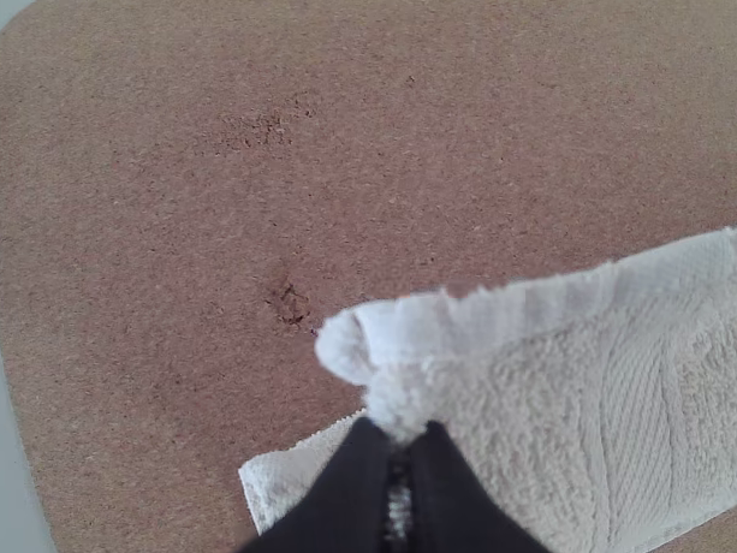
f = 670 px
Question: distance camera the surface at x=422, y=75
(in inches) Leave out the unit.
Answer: 10.3

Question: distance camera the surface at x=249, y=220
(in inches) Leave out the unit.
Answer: 9.5

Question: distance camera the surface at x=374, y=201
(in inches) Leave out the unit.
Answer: 9.7

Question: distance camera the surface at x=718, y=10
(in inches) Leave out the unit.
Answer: 11.5

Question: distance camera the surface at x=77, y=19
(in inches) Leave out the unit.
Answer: 10.2

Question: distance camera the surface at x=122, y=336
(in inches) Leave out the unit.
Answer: 9.0

